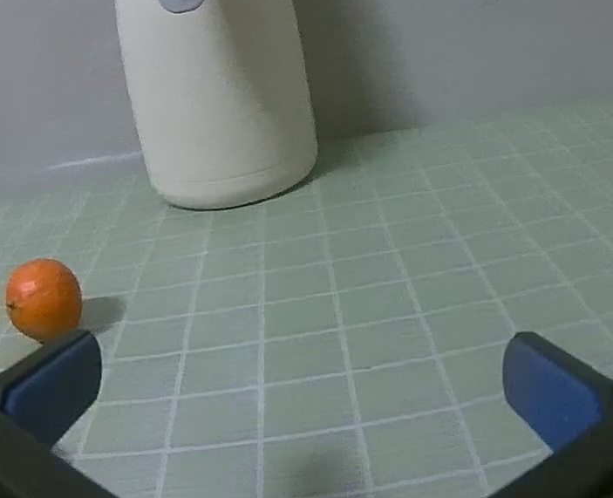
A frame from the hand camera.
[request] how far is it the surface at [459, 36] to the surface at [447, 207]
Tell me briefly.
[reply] Roughly 8.2 in.
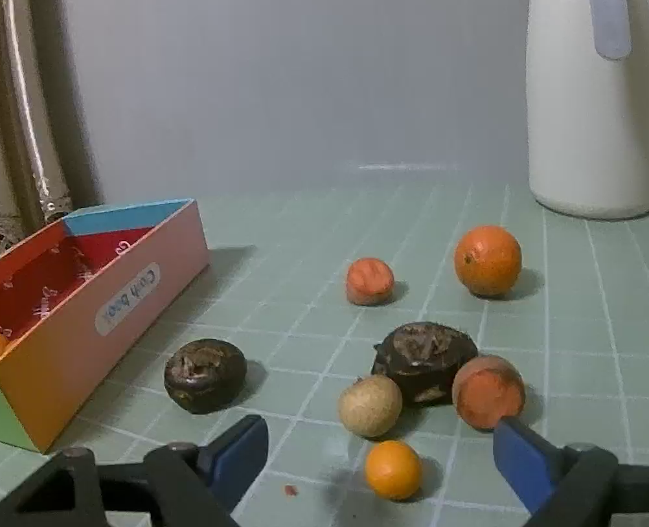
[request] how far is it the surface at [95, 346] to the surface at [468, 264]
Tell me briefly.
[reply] Roughly 9.0 in.
